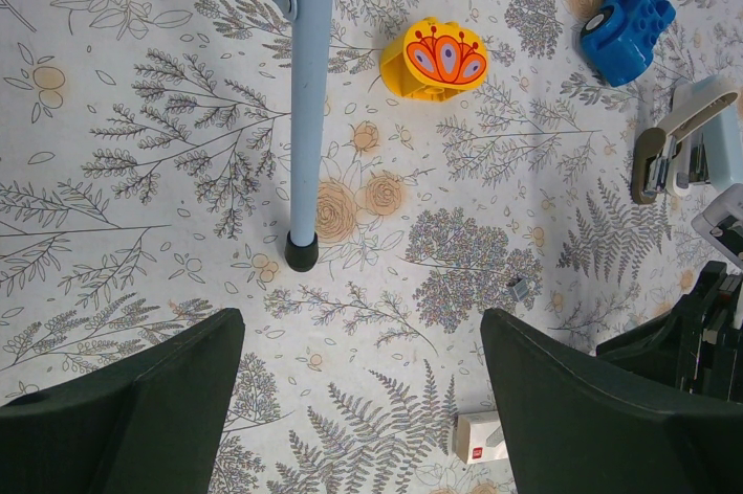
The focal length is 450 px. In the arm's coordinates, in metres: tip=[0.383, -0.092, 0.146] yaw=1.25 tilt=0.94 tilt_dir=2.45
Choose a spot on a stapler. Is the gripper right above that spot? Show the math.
Stapler: at (687, 151)
Spot straight below the gripper: (267, 282)
Offset right in the image ~ 0.374 m
Offset up in the image ~ 0.108 m
Image right, in the arm's axes = (cos(yaw), sin(yaw)) = (cos(1.25), sin(1.25)) = (0.315, 0.949)
Image up, in the arm's axes = (-sin(yaw), cos(yaw)) = (-0.949, 0.315)
Move = offset right * image right + offset up * image up = 0.374 * (0.315, 0.949) + 0.108 * (-0.949, 0.315) = (0.015, 0.389) m
New position = tip + move = (0.383, -0.092) + (0.015, 0.389) = (0.398, 0.297) m
Length of the move = sqrt(0.015**2 + 0.389**2) = 0.389 m
Lined up (within 0.02 m)? 0.389 >= 0.02, so no
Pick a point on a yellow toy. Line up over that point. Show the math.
Yellow toy: at (435, 60)
Spot straight below the gripper: (267, 282)
Offset right in the image ~ 0.095 m
Offset up in the image ~ 0.136 m
Image right, in the arm's axes = (cos(yaw), sin(yaw)) = (cos(1.25), sin(1.25)) = (0.315, 0.949)
Image up, in the arm's axes = (-sin(yaw), cos(yaw)) = (-0.949, 0.315)
Move = offset right * image right + offset up * image up = 0.095 * (0.315, 0.949) + 0.136 * (-0.949, 0.315) = (-0.099, 0.133) m
New position = tip + move = (0.383, -0.092) + (-0.099, 0.133) = (0.284, 0.041) m
Length of the move = sqrt((-0.099)**2 + 0.133**2) = 0.166 m
Lined up already (within 0.02 m)? 0.166 >= 0.02, so no
